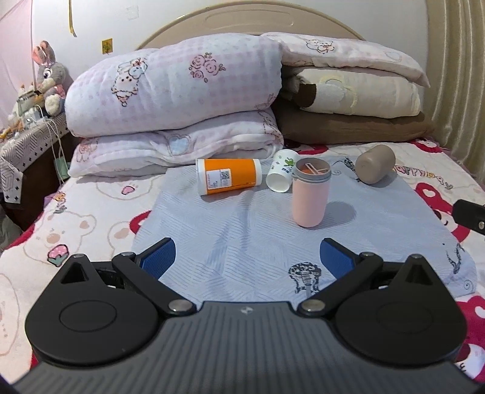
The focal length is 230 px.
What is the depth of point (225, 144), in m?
0.585
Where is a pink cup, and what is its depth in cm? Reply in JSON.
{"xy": [310, 194], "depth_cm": 35.3}
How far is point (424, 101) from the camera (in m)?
1.046
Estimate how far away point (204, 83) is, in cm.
49.7
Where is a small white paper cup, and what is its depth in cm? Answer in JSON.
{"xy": [282, 174], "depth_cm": 47.0}
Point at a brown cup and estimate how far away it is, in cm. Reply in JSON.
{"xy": [375, 164], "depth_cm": 45.7}
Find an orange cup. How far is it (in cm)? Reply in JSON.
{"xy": [229, 176], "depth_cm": 47.4}
